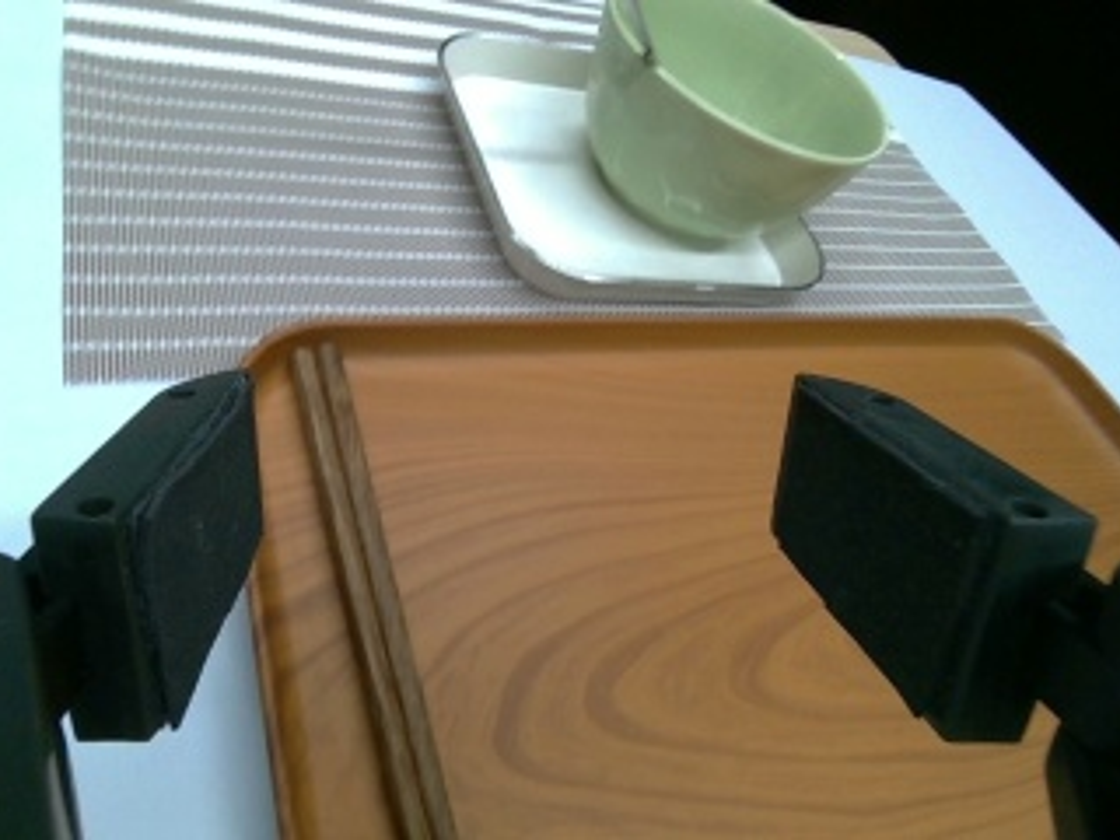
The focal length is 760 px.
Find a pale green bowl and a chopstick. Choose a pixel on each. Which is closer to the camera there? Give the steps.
Pale green bowl: pixel (698, 148), depth ≈ 26.7 cm
Chopstick: pixel (341, 470), depth ≈ 20.3 cm
Compare the depths: 20.3 < 26.7
Closer: chopstick
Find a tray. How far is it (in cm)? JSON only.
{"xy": [663, 705], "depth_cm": 19.5}
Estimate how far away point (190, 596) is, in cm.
8.0
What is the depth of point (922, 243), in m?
0.390
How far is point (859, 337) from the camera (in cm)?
31.3
